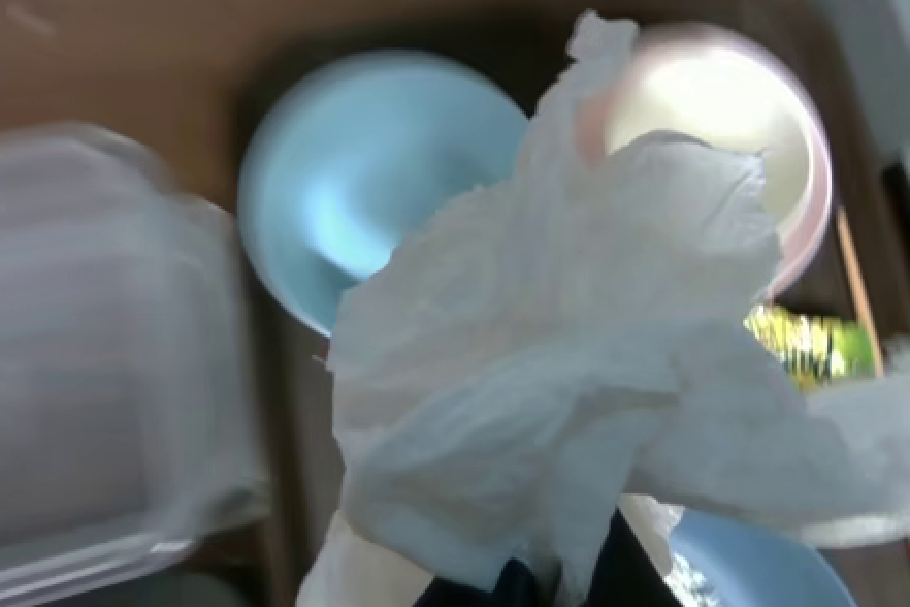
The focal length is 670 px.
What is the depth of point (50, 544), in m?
0.269
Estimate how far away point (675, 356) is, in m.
0.084
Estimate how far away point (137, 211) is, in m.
0.300
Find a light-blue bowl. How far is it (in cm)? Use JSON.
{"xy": [372, 174], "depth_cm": 31.1}
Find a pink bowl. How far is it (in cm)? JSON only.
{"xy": [783, 153], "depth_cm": 24.7}
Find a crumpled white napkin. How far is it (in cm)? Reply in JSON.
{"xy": [597, 337], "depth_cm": 8.3}
